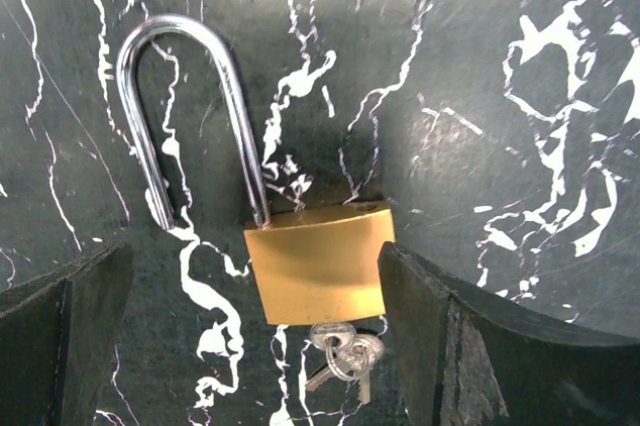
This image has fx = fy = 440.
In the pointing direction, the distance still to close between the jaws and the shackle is 6.5 cm.
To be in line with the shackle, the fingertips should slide 3.0 cm left.
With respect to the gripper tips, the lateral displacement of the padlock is 2.2 cm right.
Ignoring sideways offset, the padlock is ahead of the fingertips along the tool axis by 1.0 cm.
